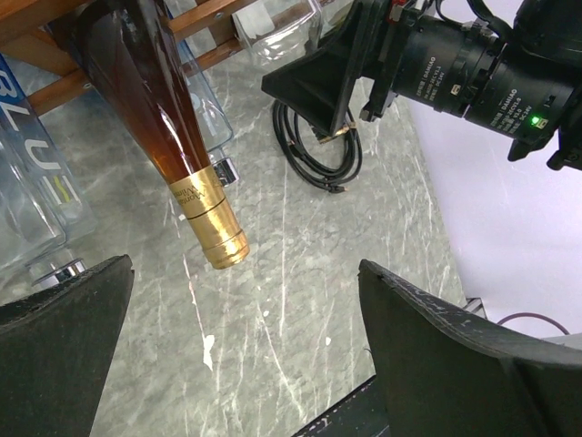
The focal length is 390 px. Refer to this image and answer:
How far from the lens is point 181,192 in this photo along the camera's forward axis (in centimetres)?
23.5

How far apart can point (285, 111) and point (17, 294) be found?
0.385 meters

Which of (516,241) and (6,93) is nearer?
(6,93)

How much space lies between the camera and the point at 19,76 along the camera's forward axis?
25.4cm

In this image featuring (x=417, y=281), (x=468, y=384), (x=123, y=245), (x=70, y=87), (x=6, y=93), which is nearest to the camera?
(x=468, y=384)

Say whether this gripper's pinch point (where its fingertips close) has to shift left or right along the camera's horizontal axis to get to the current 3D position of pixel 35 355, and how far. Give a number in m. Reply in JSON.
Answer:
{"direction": "left", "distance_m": 0.038}

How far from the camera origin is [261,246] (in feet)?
1.498

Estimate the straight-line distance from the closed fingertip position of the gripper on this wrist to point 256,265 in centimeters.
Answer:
29.9

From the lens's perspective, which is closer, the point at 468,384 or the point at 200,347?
the point at 468,384

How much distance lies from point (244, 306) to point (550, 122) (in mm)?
308

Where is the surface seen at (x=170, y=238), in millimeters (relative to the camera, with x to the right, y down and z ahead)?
(-118, 20, 375)

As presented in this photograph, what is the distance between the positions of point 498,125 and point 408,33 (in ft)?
0.279

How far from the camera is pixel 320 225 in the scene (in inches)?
21.26

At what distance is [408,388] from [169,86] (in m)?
0.203

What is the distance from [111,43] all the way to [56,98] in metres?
0.083

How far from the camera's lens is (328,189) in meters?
0.561

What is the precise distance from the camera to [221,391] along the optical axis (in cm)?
37.6

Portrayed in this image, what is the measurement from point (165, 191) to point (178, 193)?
0.159 m

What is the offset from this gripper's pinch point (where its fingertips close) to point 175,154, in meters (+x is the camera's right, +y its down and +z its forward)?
(-0.051, -0.057, 0.082)

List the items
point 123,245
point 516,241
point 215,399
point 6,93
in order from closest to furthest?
1. point 6,93
2. point 123,245
3. point 215,399
4. point 516,241

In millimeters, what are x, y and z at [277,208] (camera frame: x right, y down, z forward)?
(-17, -12, 489)

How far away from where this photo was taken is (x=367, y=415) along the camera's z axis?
51.4 centimetres

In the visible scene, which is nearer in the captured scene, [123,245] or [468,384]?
[468,384]

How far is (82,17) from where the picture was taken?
20.5 cm

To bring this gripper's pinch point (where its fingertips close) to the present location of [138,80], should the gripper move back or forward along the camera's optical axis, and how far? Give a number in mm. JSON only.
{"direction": "forward", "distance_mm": 69}

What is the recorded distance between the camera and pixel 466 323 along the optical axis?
3.58 inches

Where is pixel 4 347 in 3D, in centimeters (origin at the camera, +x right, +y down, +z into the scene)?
(-5.5, 2.5, 7.0)
